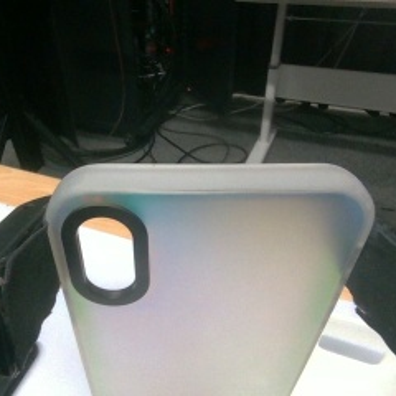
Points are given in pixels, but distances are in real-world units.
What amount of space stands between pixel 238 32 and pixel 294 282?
156.5 cm

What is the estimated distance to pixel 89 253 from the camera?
1.344 feet

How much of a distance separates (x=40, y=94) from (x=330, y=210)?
157.0cm

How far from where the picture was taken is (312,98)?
62.00 inches

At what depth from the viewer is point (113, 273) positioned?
1.277 feet

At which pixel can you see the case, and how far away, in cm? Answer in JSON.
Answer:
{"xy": [212, 279], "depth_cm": 8.0}

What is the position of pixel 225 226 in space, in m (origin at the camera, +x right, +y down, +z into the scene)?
(0.005, 0.006, 0.073)

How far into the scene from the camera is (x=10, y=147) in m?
1.74

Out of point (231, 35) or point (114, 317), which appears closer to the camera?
point (114, 317)

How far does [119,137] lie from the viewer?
1.79 metres

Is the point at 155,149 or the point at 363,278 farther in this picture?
the point at 155,149

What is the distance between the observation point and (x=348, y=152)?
174.3cm

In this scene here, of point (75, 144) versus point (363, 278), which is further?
point (75, 144)

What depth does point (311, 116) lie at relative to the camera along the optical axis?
200.4 cm

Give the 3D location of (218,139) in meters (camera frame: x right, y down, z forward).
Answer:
(0.098, -0.295, 1.821)

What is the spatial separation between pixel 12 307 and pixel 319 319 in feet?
0.23

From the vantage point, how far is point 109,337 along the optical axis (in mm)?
88
